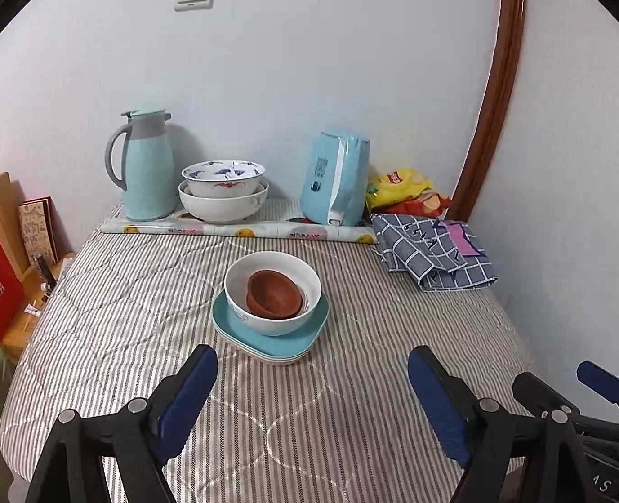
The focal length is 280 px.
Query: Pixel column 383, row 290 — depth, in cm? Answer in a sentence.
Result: In this image, the depth of pixel column 383, row 290 is roughly 47.8 cm.
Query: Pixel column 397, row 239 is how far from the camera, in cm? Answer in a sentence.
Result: Pixel column 397, row 239 is at a depth of 51.3 cm.
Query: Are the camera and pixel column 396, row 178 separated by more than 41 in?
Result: no
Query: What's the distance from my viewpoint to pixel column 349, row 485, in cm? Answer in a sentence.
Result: The camera sees pixel column 349, row 485 at a depth of 21.3 cm.
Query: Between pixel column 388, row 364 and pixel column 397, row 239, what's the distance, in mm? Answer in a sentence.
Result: Measured in 3D, the distance from pixel column 388, row 364 to pixel column 397, row 239 is 249 mm.
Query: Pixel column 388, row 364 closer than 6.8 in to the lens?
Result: no
